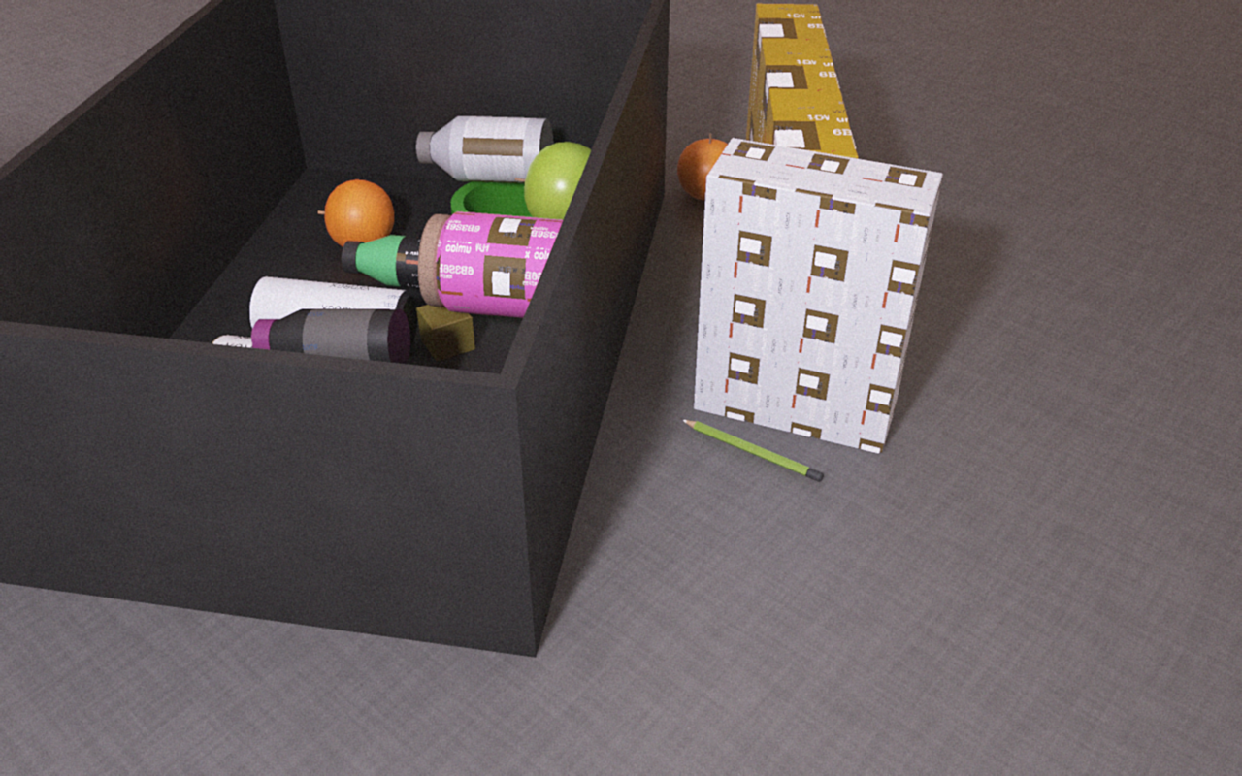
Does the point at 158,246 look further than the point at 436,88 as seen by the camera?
No

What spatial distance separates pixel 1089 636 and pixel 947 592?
0.091m

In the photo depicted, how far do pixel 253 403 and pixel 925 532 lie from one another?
0.466 m

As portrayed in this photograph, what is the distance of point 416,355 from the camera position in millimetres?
949

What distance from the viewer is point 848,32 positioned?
1.515 m

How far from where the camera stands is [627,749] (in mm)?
657

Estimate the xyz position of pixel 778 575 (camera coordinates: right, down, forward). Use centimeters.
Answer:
(10.8, 12.8, 76.2)

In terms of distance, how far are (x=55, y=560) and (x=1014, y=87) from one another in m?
1.177

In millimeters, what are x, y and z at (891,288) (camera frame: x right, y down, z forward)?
(186, -68, 767)

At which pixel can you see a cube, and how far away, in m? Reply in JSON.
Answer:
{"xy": [445, 332], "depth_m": 0.928}

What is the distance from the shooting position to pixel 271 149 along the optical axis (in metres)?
1.120

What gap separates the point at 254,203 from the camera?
1097 millimetres

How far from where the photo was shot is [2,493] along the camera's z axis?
69.4 centimetres

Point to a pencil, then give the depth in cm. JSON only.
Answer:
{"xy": [756, 450], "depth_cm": 85.1}

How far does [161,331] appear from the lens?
954 mm

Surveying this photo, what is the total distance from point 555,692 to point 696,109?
836 millimetres

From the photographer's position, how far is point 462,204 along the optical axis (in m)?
1.052

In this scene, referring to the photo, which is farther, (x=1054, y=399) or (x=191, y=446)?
(x=1054, y=399)

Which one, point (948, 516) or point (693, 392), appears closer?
point (948, 516)
